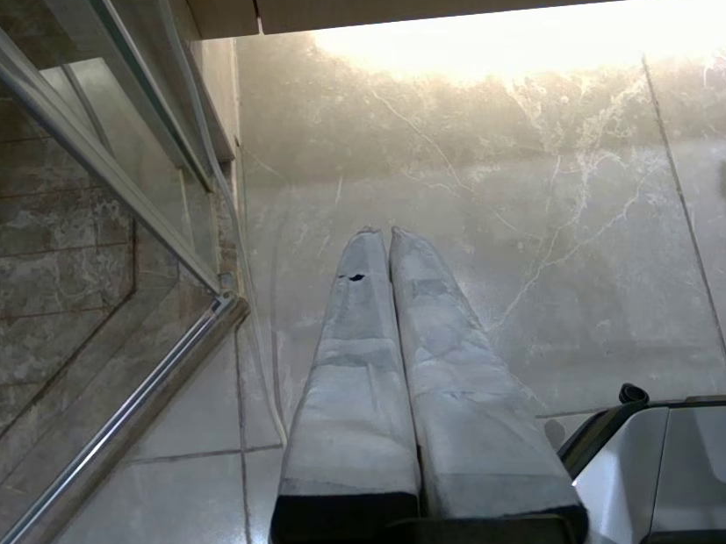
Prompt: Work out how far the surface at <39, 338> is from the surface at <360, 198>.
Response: Roughly 39.7 cm

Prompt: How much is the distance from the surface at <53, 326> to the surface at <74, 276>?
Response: Roughly 6.0 cm

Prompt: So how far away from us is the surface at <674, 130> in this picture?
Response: Roughly 75.6 cm

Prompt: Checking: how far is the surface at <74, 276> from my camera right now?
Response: Roughly 63.0 cm

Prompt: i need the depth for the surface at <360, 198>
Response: Roughly 70.7 cm

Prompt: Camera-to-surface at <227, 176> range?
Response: Roughly 66.7 cm

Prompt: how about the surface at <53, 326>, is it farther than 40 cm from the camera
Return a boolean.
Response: True

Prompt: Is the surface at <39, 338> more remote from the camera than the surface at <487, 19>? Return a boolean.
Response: False

